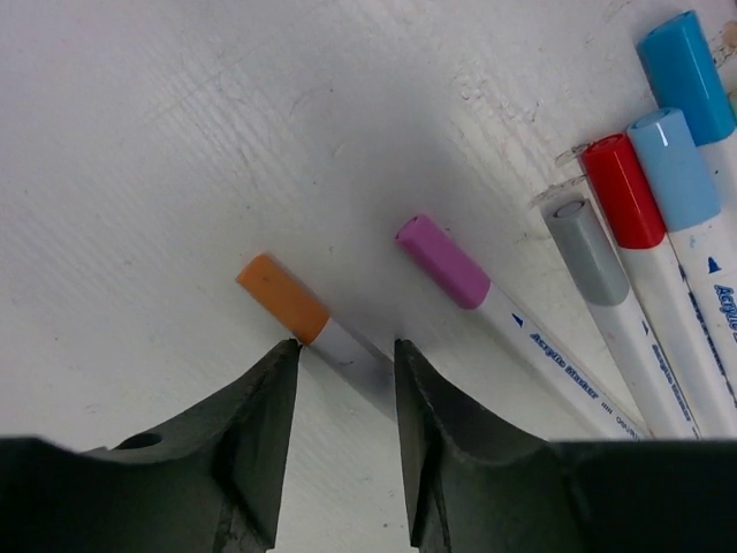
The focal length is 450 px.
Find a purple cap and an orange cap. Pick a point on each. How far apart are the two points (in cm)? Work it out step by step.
Purple cap: at (456, 273), depth ~ 13.2 cm
Orange cap: at (265, 279), depth ~ 14.3 cm
Difference across the image ~ 5.9 cm
Depth difference = 14.3 - 13.2 = 1.1 cm
Total distance = sqrt(difference across the image**2 + depth difference**2) = sqrt(5.9**2 + 1.1**2) = 6.0 cm
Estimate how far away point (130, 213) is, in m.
0.142
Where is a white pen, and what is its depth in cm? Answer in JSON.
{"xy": [577, 230], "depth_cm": 12.3}
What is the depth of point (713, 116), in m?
0.108
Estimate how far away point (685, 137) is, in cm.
11.0
